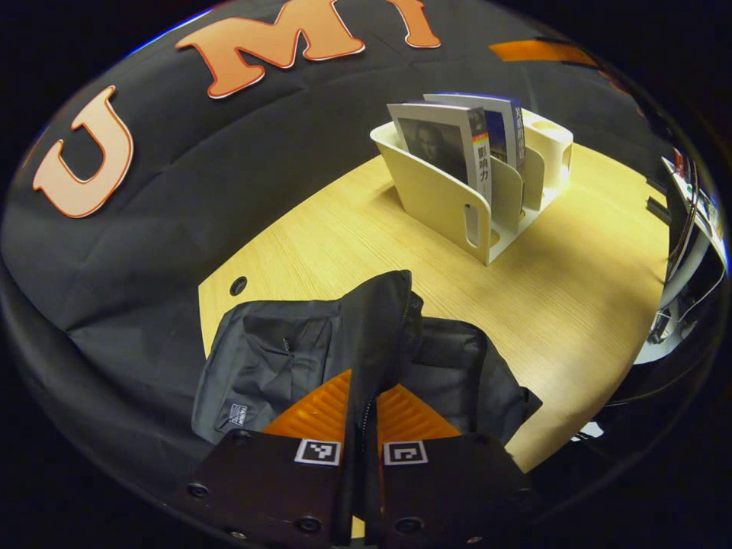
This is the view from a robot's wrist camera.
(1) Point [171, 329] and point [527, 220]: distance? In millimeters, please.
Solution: 1030 millimetres
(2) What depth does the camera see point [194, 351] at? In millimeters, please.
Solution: 626 millimetres
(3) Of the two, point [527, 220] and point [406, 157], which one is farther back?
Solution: point [527, 220]
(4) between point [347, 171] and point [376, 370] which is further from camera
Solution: point [347, 171]
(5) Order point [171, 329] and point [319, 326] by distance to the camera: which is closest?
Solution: point [319, 326]
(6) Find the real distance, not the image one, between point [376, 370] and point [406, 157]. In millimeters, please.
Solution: 314 millimetres
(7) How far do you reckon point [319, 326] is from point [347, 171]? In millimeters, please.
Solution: 519 millimetres
